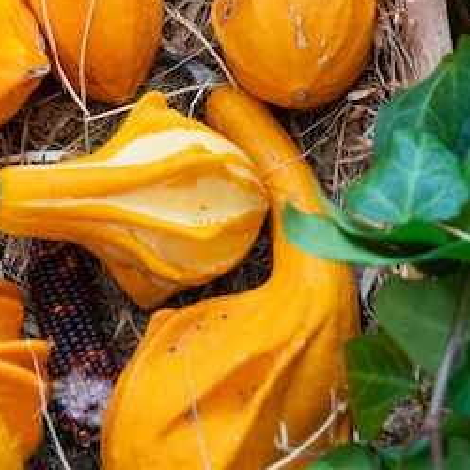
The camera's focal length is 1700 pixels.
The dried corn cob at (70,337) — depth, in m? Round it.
That's 0.84 metres.
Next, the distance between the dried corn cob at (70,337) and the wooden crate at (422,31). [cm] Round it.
Roughly 23 centimetres.
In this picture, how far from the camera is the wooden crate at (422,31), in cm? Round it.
Depth: 83 centimetres.
